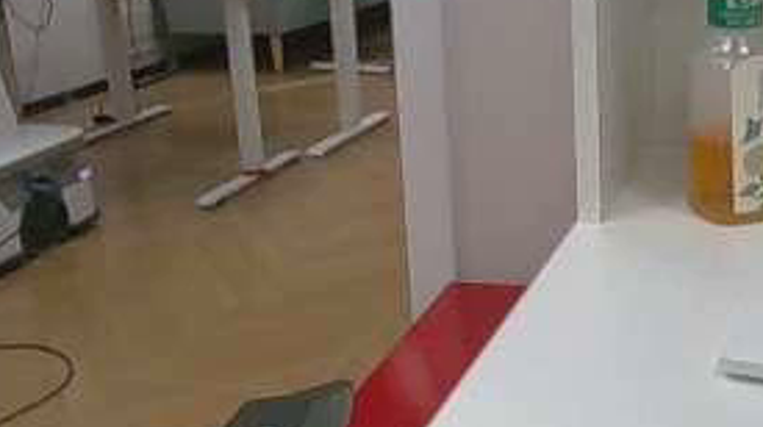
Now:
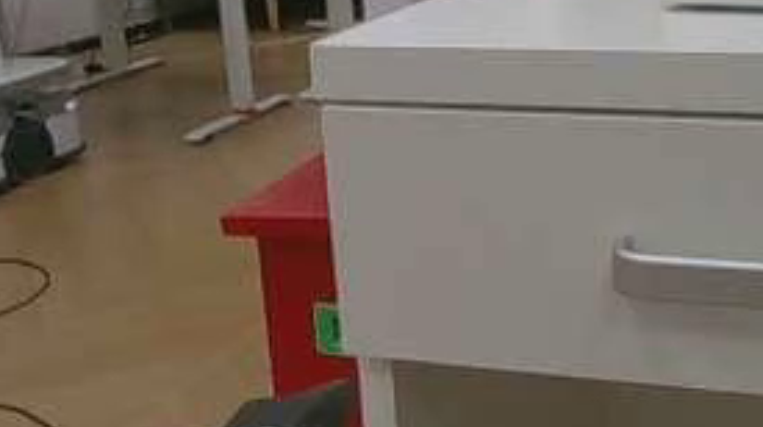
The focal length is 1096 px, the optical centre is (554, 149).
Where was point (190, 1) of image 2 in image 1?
[194, 41]
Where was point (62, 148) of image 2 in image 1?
[77, 217]
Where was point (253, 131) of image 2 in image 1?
[265, 191]
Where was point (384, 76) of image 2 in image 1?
out of view
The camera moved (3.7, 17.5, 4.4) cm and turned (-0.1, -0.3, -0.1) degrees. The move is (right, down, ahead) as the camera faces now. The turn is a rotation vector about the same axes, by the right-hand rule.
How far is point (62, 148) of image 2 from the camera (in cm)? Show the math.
In image 1: (77, 217)
Lens distortion: small
Without the rotation = (77, 217) rotated by (0.1, 0.3, 0.1) degrees = (84, 214)
Shift in y = 214 - 148 = 66 px
Pixels from centre = 214 - 149 = 65 px
Depth = (focal length * move down - pixels from centre * move ahead) / shift = (1096 * 17.5 - 65 * 4.4) / 66 = (19180 - 286) / 66 = 18894 / 66 = 286.3 cm
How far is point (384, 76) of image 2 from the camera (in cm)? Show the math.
In image 1: out of view, so can't triangulate
Depth: about 43.3 cm
